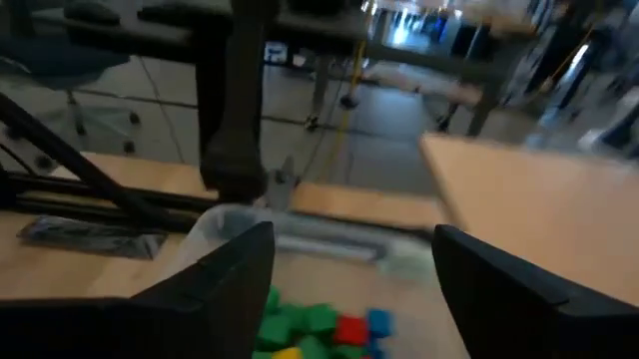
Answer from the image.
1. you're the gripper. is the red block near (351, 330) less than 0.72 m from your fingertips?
Yes
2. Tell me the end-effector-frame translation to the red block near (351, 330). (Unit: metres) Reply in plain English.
In the tool frame, the offset from the fingertips to the red block near (351, 330) is 0.021 m to the right, 0.226 m down and 0.181 m forward.
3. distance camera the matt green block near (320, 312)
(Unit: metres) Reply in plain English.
Its depth is about 0.368 m.
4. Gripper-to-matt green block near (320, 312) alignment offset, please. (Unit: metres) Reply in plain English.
Translate 0.013 m to the left and 0.215 m down.
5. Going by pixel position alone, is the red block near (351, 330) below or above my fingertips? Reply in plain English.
In the picture, the red block near (351, 330) is below the fingertips.
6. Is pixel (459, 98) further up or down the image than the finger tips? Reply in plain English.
Pixel (459, 98) is further up in the image.
